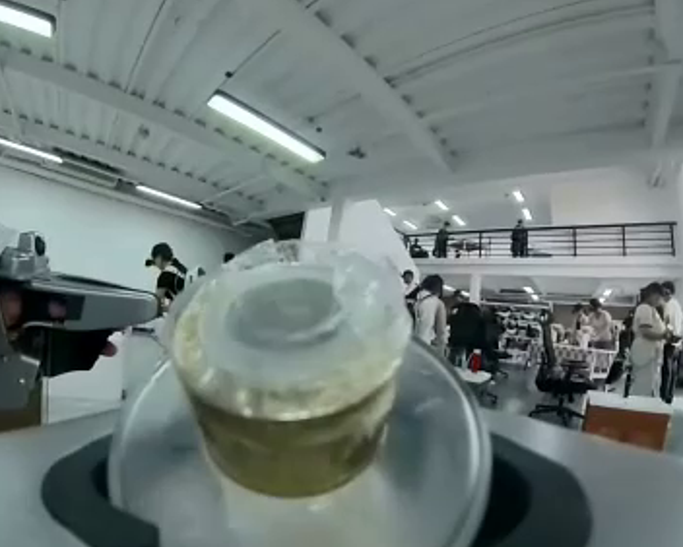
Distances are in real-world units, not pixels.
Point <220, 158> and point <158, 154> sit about 1.00 metres from each other.
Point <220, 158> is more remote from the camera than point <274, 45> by 1.87 metres.
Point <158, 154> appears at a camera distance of 3.49 metres.
